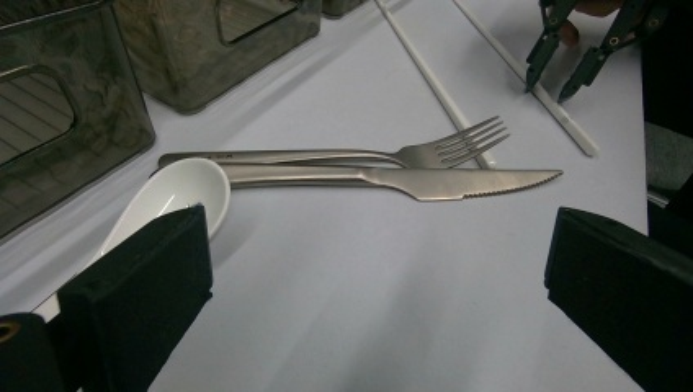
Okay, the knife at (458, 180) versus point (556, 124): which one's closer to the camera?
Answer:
the knife at (458, 180)
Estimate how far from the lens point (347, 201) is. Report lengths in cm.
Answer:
18.8 centimeters
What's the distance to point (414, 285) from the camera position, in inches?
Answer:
6.4 inches
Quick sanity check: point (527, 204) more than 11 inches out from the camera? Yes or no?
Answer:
no
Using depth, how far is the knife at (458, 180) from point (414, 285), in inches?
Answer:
2.9 inches
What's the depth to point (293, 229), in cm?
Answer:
17.4 centimeters
